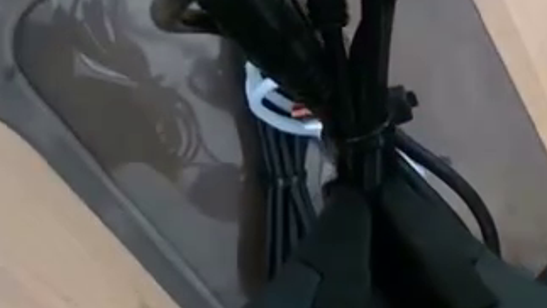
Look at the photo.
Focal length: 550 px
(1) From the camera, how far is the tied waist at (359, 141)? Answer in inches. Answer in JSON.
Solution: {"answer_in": 4.1}
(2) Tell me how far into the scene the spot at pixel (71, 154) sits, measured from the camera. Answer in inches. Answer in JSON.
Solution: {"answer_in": 8.5}
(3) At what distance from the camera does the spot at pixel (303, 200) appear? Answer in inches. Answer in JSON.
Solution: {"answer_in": 9.5}
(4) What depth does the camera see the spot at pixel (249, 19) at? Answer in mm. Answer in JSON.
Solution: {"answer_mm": 95}
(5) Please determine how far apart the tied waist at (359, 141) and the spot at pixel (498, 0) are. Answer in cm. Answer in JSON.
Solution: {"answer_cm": 22.4}
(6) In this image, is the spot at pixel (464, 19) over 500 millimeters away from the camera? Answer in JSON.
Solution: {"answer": false}
